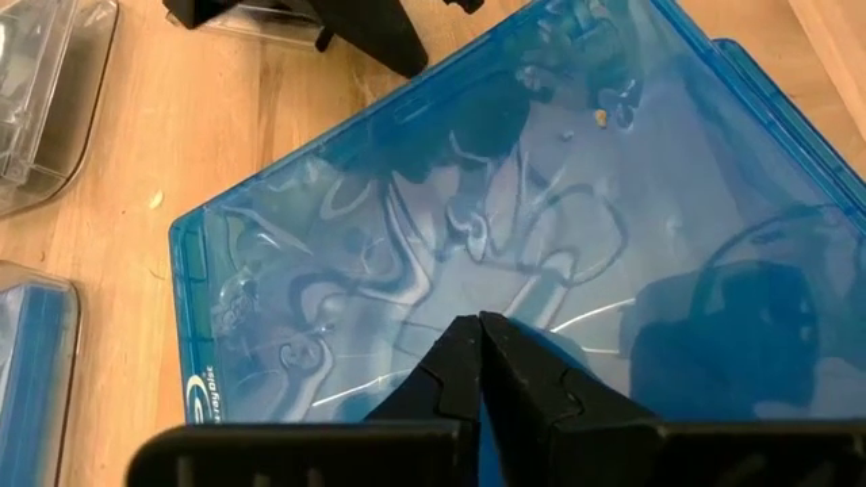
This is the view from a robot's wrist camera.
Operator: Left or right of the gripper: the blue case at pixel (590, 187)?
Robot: Right, as far as I can tell.
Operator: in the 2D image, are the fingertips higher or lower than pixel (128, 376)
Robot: The fingertips are higher in the 2D image.
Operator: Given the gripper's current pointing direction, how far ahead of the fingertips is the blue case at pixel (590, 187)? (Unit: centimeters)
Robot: Something like 3.1 centimeters.
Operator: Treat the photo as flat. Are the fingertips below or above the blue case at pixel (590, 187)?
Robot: The fingertips appear below the blue case at pixel (590, 187) in the photo.
